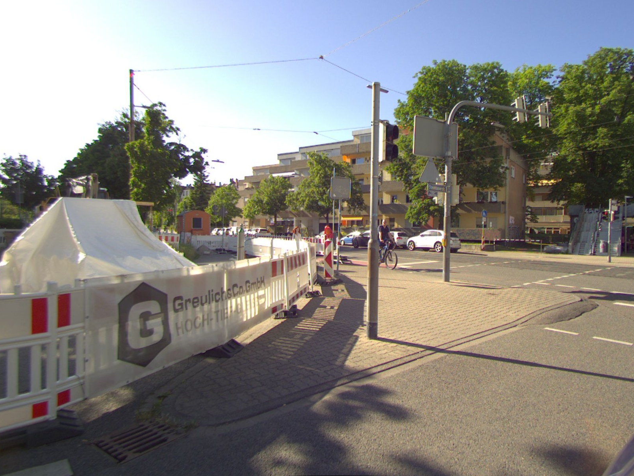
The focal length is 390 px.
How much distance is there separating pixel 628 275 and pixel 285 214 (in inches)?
2464

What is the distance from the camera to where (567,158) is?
52.1 m

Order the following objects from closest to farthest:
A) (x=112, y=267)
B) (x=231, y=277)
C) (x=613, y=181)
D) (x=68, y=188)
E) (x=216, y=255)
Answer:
(x=231, y=277), (x=112, y=267), (x=68, y=188), (x=216, y=255), (x=613, y=181)

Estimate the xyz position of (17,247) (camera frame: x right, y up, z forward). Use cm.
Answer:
(-780, -24, 1069)

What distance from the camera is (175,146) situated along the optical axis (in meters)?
29.5

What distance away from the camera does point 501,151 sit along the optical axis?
128 feet

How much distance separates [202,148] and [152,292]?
28.9 m

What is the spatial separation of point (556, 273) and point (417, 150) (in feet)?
22.8

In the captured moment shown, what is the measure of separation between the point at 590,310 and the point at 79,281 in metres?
11.6

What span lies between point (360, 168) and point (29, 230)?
147 feet

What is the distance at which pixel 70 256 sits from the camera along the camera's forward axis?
1045 cm

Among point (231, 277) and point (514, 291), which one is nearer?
point (231, 277)

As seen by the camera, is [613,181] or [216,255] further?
[613,181]

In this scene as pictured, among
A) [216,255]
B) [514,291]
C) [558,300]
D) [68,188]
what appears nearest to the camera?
[558,300]

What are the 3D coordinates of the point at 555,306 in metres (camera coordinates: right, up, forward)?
(4.62, -1.27, 7.40)

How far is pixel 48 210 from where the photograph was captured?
11.3 m

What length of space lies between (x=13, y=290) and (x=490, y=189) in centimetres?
4098

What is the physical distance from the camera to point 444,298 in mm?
8179

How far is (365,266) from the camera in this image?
1496 cm

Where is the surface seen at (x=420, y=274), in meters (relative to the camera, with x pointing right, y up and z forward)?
(3.42, -1.17, 12.88)

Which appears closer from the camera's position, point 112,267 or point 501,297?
point 501,297

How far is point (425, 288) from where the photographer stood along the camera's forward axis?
9455 millimetres

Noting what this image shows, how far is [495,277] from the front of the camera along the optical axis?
40.1ft
